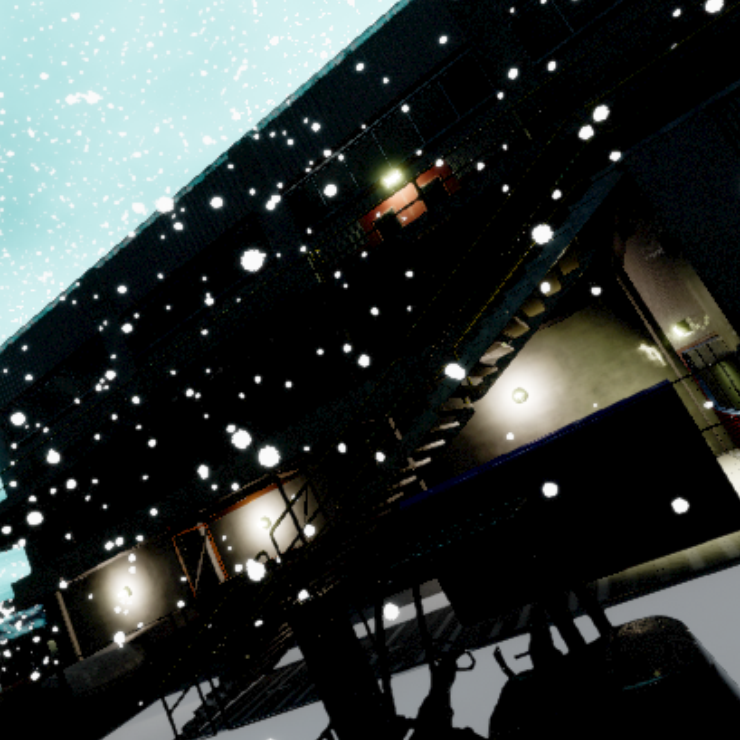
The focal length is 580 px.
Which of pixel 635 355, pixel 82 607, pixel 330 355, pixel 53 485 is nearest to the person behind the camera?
pixel 635 355

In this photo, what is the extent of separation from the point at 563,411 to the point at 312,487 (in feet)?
25.6

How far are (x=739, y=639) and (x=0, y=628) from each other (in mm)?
78036

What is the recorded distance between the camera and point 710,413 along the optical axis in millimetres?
14420

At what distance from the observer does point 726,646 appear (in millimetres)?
5190

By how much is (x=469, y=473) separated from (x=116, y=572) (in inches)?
711

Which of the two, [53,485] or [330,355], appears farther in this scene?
[53,485]

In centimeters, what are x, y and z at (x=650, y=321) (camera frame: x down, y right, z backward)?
(-118, 676, -1493)

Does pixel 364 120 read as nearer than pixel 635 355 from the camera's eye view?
No

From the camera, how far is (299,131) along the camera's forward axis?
18835mm

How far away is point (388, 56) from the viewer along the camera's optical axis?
17.8m

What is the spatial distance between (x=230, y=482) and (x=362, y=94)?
12.7 metres

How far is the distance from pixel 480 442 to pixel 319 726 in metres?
10.0

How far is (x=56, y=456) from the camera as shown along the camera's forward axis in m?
6.16

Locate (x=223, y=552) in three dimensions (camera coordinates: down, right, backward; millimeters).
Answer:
(6329, -5134, -19461)

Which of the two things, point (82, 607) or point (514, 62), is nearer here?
point (514, 62)

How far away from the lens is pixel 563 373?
51.8 ft

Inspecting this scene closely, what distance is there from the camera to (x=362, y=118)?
59.2ft

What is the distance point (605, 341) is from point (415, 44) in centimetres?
1021

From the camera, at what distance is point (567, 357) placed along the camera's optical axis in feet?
51.7

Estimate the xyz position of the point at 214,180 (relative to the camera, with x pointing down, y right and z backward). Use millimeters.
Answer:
(-6628, -5511, -19990)

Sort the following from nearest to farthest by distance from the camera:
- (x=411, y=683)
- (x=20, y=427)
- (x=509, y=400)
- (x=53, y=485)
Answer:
(x=411, y=683) < (x=509, y=400) < (x=53, y=485) < (x=20, y=427)

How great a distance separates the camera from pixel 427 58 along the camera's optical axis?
56.9 feet
